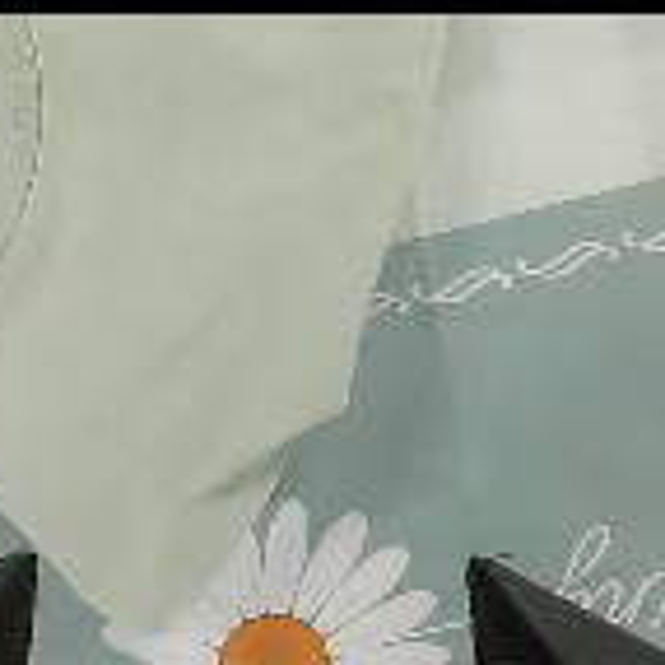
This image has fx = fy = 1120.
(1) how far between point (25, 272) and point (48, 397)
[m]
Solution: 0.042 metres
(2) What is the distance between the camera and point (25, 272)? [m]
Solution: 0.359 metres
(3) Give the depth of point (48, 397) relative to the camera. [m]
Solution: 0.366 metres
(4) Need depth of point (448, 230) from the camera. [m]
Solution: 0.369 metres
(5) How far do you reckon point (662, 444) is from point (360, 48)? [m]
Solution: 0.166 metres
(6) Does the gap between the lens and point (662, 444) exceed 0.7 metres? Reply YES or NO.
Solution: NO
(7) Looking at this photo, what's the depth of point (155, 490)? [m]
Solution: 0.373 metres
